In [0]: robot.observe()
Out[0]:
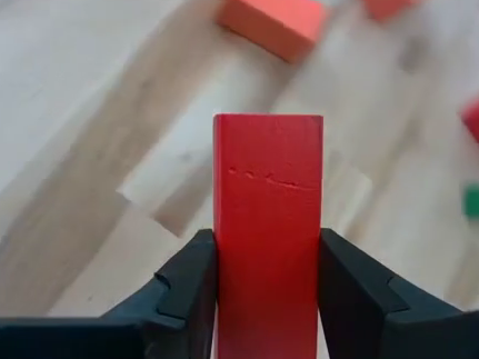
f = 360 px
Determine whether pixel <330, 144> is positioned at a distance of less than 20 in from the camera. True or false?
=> true
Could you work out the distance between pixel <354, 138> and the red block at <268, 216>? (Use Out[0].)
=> 7.2 in
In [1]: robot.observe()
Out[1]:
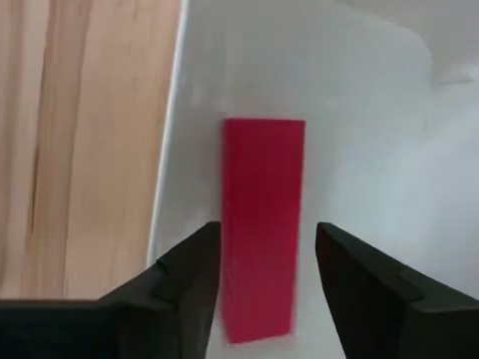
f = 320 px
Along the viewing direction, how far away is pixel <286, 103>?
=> 5.5 in
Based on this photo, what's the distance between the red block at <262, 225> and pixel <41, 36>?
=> 3.9 in
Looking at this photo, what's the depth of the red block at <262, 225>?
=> 4.7 in
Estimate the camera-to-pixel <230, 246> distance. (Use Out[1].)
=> 4.6 in
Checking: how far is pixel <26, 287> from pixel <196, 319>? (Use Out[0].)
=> 5.8 in
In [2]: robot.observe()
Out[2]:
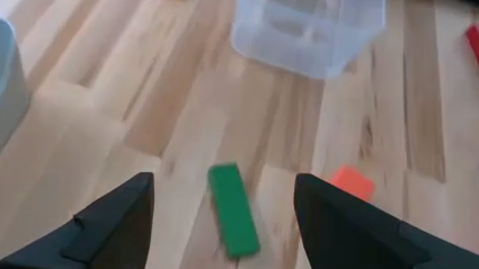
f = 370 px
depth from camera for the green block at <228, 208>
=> 11.6 in
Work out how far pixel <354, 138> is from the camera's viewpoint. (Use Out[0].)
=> 10.2 in
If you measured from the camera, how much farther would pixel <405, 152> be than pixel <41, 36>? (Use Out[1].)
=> 2.0 in
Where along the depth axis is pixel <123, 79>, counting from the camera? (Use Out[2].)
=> 13.7 in
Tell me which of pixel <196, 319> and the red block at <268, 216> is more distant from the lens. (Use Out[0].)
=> the red block at <268, 216>
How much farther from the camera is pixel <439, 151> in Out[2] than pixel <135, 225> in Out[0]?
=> 7.7 in
